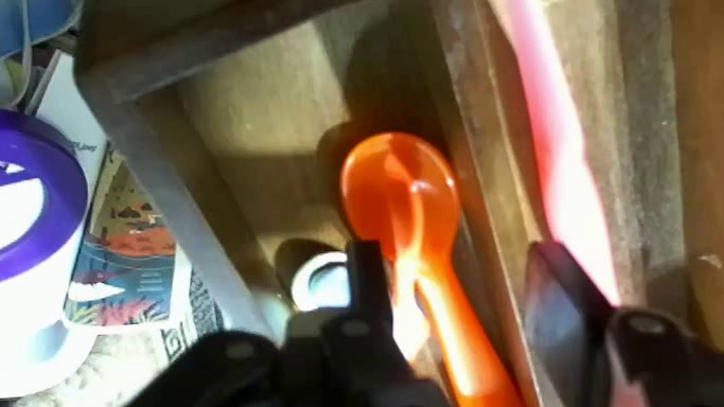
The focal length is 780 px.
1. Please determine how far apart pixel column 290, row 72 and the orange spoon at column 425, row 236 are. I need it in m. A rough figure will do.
0.06
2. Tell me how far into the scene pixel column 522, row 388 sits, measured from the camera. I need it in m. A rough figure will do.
0.28
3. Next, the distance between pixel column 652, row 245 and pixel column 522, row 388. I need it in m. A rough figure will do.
0.07
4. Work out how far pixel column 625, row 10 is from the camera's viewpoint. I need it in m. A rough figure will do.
0.21
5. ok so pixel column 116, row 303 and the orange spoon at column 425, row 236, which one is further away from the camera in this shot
pixel column 116, row 303
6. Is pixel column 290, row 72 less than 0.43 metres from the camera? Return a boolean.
true
